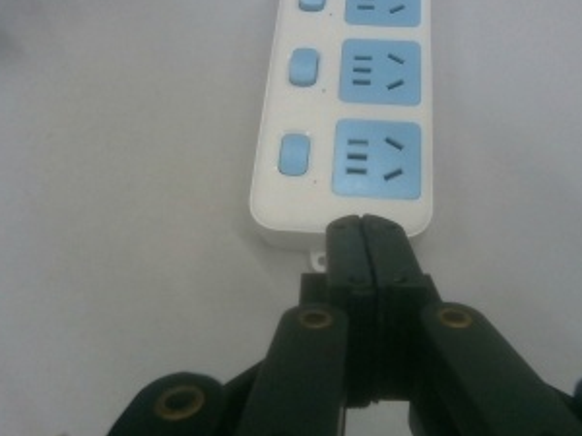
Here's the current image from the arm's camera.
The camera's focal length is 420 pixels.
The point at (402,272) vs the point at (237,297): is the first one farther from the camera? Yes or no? no
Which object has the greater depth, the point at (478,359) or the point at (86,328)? point at (86,328)
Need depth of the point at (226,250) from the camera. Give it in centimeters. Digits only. 18.7
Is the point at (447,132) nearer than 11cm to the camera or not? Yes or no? no
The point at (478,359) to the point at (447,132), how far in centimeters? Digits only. 15.8
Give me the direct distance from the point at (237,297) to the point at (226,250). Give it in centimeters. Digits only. 2.1
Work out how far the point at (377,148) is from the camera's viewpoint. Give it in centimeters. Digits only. 16.6
